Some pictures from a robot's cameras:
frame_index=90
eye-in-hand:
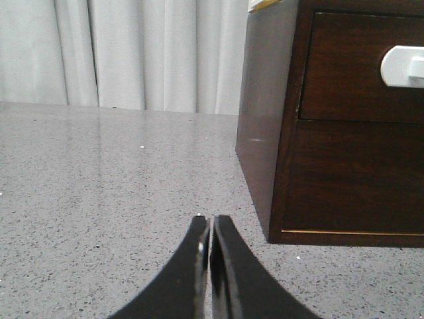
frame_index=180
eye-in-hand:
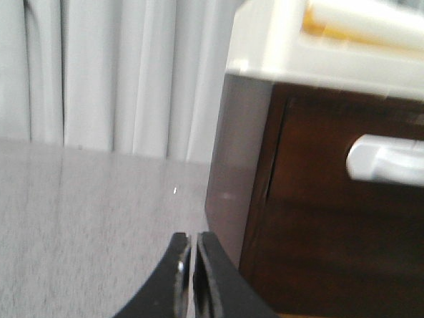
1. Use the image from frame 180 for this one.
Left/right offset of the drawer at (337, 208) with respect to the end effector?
Right by 11.9 cm.
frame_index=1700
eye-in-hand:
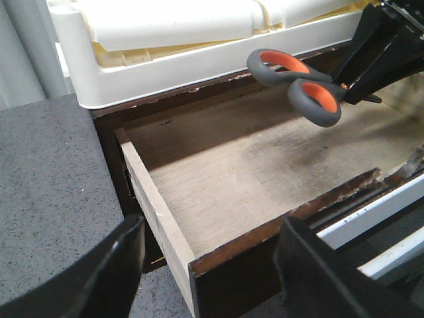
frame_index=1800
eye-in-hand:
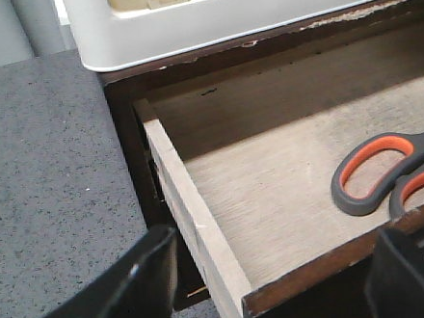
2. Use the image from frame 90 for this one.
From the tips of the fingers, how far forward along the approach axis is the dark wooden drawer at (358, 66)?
15.7 cm.
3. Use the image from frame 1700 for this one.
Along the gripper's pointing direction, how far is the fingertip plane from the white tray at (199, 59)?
18.0 cm.
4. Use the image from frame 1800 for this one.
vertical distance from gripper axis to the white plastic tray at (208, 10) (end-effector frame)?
Up by 4.0 cm.
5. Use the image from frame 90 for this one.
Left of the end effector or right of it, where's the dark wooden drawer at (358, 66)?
Right.
